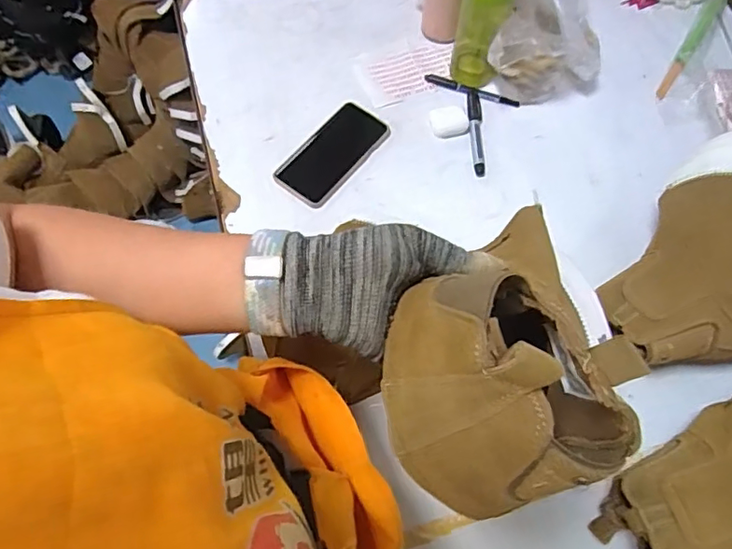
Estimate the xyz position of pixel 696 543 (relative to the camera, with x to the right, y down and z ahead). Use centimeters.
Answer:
(30.0, 24.5, 48.6)

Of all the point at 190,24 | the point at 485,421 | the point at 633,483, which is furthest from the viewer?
the point at 190,24

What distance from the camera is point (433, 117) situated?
80.1 cm

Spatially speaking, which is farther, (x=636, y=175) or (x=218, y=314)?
(x=636, y=175)

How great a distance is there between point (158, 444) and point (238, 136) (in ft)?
2.016

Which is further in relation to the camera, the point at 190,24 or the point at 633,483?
the point at 190,24

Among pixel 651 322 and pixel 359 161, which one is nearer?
pixel 651 322

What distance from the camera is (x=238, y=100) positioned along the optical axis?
82.0cm

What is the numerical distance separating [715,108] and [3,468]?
954 millimetres

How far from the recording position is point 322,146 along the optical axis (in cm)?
77.3

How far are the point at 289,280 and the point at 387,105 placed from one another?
0.544 meters

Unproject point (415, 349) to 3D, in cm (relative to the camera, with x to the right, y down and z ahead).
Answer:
(2.9, 4.3, 31.5)

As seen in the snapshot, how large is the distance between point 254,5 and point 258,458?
797 millimetres

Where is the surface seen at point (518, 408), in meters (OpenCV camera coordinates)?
(0.070, 0.062, 0.253)

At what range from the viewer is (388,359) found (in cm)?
34.2

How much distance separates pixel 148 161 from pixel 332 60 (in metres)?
0.963

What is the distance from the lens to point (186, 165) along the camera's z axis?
63.62 inches

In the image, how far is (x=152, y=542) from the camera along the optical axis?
0.744 feet

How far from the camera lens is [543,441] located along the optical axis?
24.5 cm

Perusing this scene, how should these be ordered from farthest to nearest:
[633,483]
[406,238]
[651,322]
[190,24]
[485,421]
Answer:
[190,24] → [651,322] → [633,483] → [406,238] → [485,421]

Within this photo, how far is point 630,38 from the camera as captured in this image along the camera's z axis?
0.886 meters

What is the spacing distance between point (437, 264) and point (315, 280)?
0.075 meters

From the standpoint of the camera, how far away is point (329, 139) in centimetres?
77.7
